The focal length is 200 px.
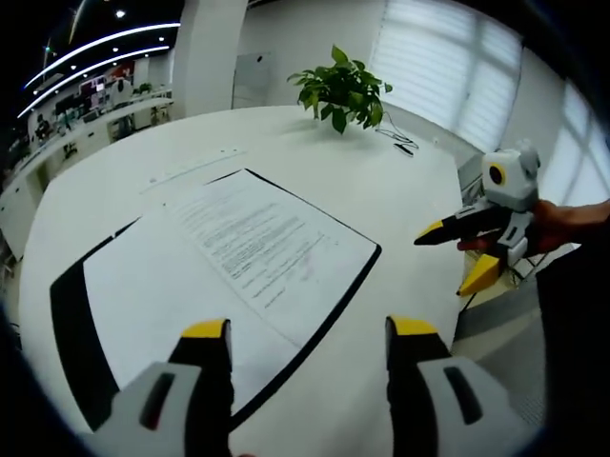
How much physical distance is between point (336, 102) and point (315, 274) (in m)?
0.685

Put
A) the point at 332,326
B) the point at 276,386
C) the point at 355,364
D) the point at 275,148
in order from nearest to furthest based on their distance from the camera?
the point at 276,386
the point at 355,364
the point at 332,326
the point at 275,148

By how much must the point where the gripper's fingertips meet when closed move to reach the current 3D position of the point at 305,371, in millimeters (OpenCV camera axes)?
(-5, 78, 40)

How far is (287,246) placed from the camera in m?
0.258

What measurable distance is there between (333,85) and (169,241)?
0.731 m

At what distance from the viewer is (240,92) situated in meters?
2.748

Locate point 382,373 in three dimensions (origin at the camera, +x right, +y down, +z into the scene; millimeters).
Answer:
(78, 152, 158)

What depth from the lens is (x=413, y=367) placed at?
0.052m

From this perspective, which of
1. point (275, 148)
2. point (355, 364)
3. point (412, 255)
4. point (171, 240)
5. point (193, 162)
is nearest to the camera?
point (355, 364)

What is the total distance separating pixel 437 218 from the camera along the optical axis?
16.06 inches

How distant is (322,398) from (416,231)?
1.082ft

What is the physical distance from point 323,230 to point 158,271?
0.763 feet

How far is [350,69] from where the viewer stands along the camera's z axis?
0.548m

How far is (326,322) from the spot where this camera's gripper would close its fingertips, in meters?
0.095

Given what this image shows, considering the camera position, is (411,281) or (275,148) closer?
(411,281)

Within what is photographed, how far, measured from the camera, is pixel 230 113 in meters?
0.842

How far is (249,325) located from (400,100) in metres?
2.458

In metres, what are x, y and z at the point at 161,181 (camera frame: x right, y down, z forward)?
(-0.308, -0.100, 0.334)

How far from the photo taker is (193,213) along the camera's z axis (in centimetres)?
27.1

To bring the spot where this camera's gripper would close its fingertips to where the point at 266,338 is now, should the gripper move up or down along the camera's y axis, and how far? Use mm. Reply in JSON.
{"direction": "down", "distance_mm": 46}

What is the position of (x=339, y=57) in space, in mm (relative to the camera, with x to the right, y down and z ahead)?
(133, -702, 594)

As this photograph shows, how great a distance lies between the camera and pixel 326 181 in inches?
16.82

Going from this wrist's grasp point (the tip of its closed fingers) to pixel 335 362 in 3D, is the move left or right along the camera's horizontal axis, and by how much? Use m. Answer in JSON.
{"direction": "right", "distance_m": 0.025}

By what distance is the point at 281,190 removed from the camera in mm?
352

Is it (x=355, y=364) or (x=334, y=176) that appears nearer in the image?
(x=355, y=364)

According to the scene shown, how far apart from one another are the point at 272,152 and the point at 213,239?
1.110 feet

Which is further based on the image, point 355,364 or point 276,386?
point 355,364
